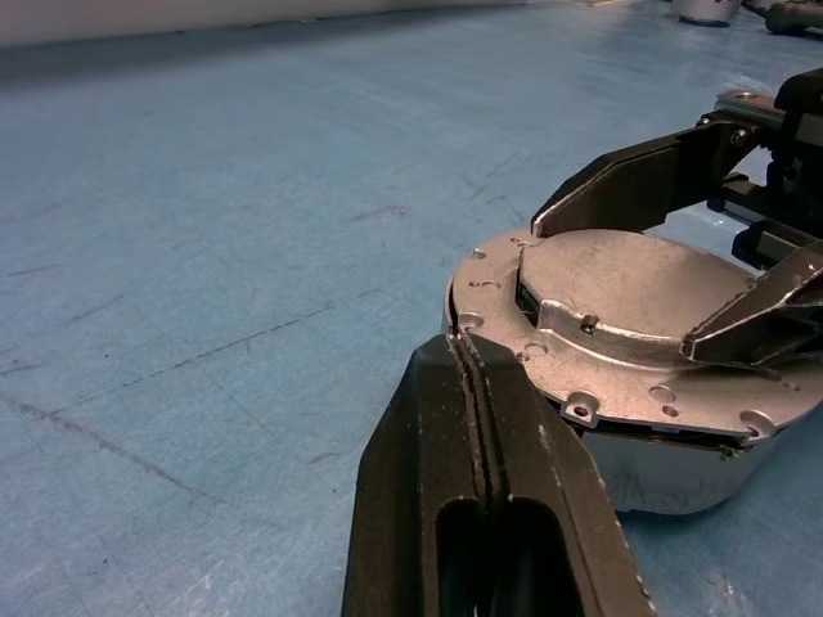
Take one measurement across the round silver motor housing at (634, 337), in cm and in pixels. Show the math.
Physical size ≈ 7.6 cm
Edges: (545, 239), (754, 469)
Size in pixels = sqrt((754 - 545)^2 + (469 - 239)^2) = 311 px
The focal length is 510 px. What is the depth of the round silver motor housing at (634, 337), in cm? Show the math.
Distance from the camera = focal length * physical size / size in pixels = 510 * 7.6 / 311 = 12.5 cm
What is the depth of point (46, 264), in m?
0.20
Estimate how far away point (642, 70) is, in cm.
53.4
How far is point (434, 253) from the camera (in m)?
0.23
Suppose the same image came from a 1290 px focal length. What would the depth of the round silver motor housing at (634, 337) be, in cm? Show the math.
Distance from the camera = focal length * physical size / size in pixels = 1290 * 7.6 / 311 = 31.5 cm
